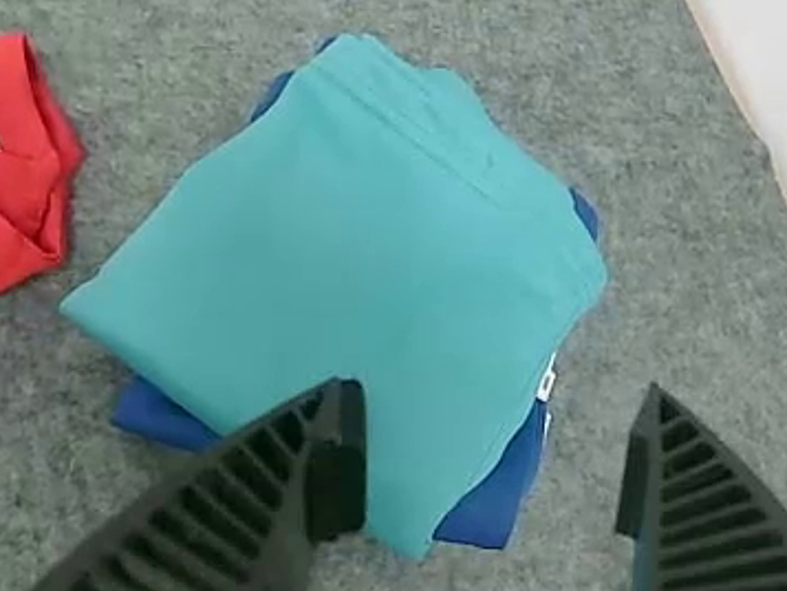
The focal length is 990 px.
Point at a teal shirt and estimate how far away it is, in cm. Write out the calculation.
Pixel: (345, 234)
Endpoints: (210, 153), (523, 407)
Apparent size = √((523 - 210)² + (407 - 153)²) = 403 px
Real size ≈ 13.8 cm
Distance from the camera = focal length · real size / apparent size = 990 · 13.8 / 403 = 33.9 cm
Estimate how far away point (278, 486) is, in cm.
11.0
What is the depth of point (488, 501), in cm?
33.8
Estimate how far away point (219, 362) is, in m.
0.32
